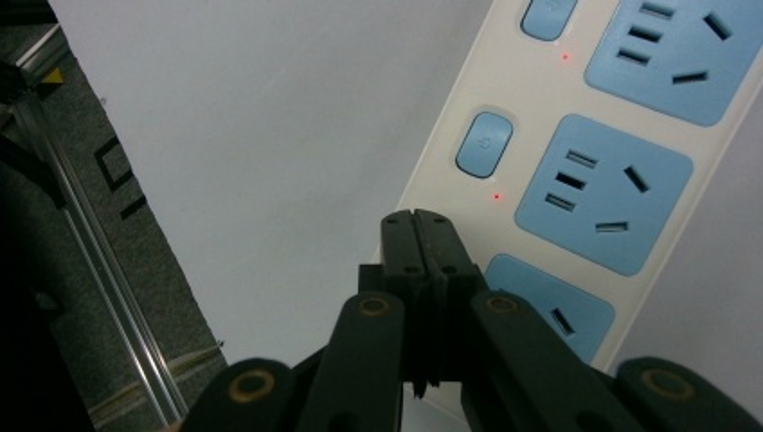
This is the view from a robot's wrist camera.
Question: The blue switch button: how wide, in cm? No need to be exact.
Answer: 1

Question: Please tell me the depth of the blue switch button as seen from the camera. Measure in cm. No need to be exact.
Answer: 11

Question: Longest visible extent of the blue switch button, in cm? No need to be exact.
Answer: 2

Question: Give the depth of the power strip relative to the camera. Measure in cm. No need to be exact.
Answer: 10

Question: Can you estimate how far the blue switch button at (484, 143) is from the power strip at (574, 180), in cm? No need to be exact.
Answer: 3

